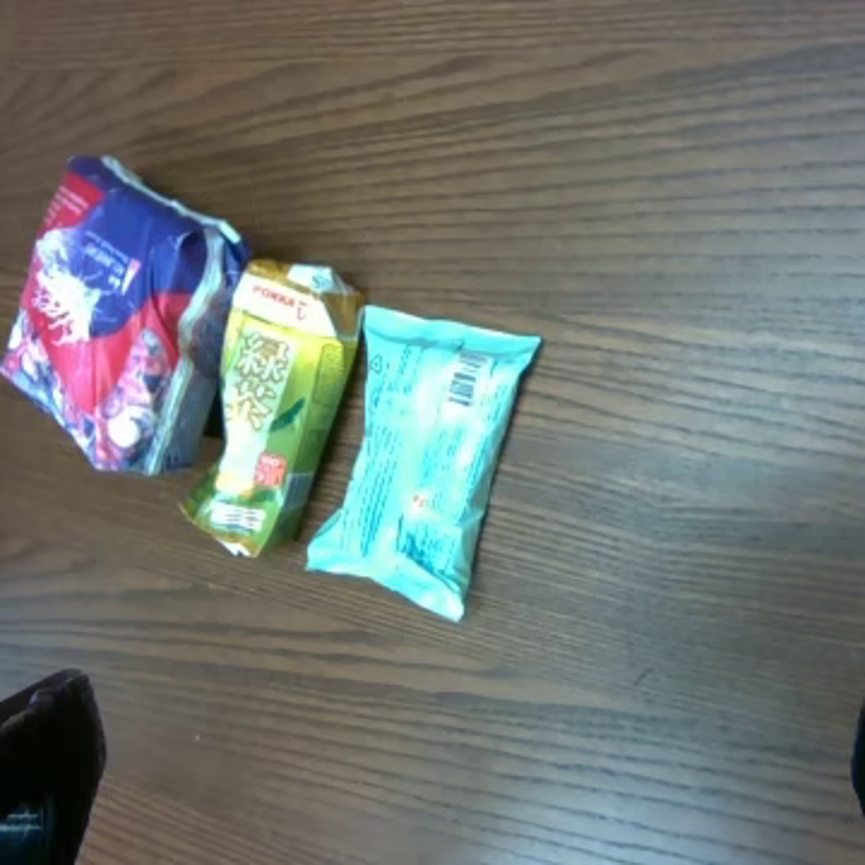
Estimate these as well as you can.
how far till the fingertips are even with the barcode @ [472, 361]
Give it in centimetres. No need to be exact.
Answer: The barcode @ [472, 361]: 26 centimetres.
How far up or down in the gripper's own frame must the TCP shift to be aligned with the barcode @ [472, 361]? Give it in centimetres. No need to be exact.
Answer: You'd move 5 centimetres down.
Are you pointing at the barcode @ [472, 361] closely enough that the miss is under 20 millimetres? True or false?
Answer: false
